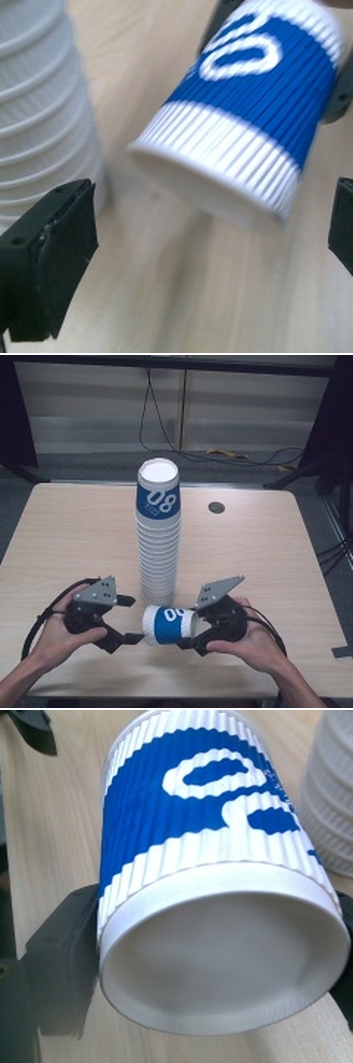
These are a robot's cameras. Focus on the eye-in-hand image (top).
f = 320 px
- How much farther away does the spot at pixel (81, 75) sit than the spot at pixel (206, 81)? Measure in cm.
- 2.2 cm.
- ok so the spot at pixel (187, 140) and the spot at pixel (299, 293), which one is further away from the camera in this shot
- The spot at pixel (299, 293).
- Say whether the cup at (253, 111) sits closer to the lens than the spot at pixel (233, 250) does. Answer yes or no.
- Yes.
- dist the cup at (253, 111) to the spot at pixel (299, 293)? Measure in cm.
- 12.0 cm.
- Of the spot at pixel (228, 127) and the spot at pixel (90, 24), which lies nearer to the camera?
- The spot at pixel (228, 127).
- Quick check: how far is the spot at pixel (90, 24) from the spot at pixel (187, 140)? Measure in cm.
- 27.5 cm.
